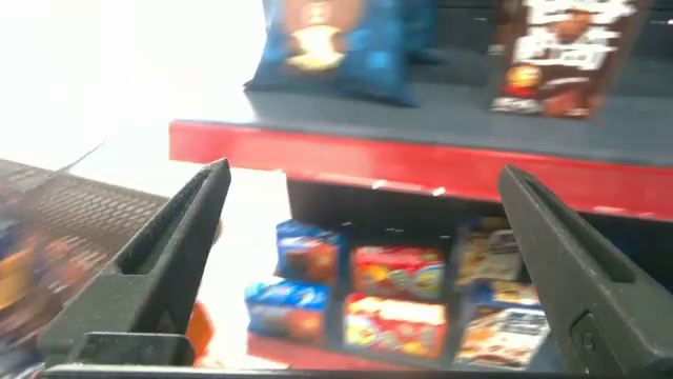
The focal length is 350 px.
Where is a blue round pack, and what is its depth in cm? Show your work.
Pixel: (334, 48)
Endpoints: (263, 53), (407, 53)
Apparent span = 407 - 263 = 144 px
Real span: about 14.3 cm
Distance from the camera = focal length * real span / apparent span = 350 * 14.3 / 144 = 34.8 cm
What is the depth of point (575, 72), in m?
0.29
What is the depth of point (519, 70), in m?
0.31
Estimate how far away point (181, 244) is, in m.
0.09
